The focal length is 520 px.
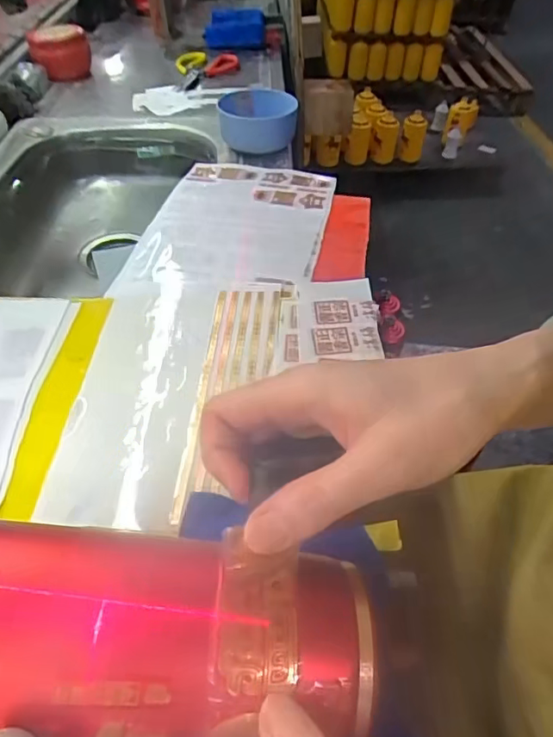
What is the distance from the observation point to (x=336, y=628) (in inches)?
8.32

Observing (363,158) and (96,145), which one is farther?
(363,158)

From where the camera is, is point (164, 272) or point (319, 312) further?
point (164, 272)

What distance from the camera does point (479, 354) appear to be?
0.23 meters

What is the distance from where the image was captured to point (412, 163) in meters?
2.29

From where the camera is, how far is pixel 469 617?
37.9 cm

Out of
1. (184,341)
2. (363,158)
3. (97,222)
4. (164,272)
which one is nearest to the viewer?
(184,341)

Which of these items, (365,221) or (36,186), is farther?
(36,186)

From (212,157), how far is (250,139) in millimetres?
103

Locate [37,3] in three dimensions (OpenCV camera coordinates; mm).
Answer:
(-557, -852, 1205)

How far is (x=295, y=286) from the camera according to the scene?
1.645ft

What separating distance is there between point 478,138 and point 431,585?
259.4 cm

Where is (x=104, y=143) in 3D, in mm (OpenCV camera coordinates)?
(-271, -356, 816)

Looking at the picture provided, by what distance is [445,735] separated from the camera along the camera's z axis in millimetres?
343

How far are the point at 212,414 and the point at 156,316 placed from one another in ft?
0.86

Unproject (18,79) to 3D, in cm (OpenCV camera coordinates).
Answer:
(-41.8, -46.8, 83.7)

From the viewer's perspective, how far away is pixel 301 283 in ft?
1.66

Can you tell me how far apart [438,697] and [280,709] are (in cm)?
24.1

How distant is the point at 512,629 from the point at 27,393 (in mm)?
387

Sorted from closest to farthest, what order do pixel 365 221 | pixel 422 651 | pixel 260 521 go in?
pixel 260 521 < pixel 422 651 < pixel 365 221

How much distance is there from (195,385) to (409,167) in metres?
2.18

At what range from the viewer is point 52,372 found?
42.9 centimetres

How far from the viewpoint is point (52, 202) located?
0.75 m
